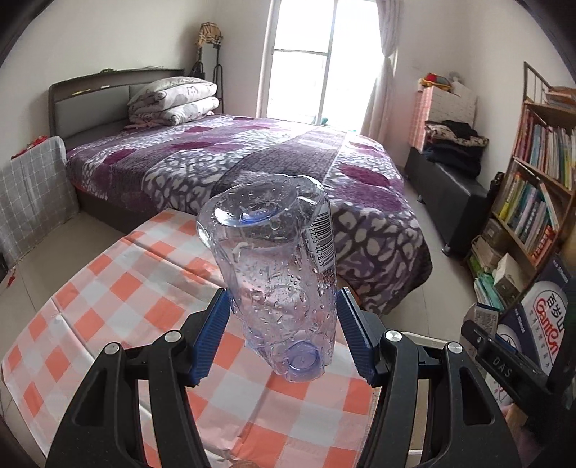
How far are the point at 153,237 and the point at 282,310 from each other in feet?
1.518

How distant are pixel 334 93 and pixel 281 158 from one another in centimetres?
196.9

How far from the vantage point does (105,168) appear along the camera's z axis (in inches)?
26.49

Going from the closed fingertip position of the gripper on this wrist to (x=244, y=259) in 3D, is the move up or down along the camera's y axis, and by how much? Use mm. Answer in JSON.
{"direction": "up", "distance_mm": 25}

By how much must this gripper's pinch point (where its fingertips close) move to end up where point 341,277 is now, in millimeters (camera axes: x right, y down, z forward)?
(138, 59, 383)

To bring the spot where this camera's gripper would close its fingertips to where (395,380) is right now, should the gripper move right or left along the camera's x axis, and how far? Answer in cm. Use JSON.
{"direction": "right", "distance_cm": 3.3}

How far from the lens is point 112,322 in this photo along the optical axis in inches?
10.84

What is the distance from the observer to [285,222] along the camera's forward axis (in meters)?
0.104

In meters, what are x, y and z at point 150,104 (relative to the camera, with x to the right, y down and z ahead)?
(-1.004, -1.008, 1.222)

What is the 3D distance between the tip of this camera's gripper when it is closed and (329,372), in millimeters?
226

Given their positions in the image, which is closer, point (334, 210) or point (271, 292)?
point (271, 292)

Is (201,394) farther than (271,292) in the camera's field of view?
Yes

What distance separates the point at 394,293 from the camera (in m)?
0.477

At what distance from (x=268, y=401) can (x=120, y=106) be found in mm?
2095

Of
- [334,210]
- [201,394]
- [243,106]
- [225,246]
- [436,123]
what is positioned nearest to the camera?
[225,246]

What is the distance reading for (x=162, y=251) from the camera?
1.379 ft

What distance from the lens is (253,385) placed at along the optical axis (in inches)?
9.82

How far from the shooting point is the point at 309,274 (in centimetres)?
10.7

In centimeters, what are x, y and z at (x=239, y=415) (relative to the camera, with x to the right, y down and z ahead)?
(-5.7, 22.6, 21.3)

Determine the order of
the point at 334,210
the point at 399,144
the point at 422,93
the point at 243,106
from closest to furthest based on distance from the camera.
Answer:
1. the point at 334,210
2. the point at 422,93
3. the point at 399,144
4. the point at 243,106

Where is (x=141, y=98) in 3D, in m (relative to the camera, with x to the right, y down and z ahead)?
(-1.089, -1.065, 1.179)

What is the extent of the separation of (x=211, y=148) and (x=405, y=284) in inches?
31.42

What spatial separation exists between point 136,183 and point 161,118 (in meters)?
1.061

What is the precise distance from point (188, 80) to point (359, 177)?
1.684 metres

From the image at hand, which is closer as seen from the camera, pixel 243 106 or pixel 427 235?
pixel 427 235

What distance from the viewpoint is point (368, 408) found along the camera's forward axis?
0.226 metres

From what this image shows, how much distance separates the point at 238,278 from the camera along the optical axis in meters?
0.104
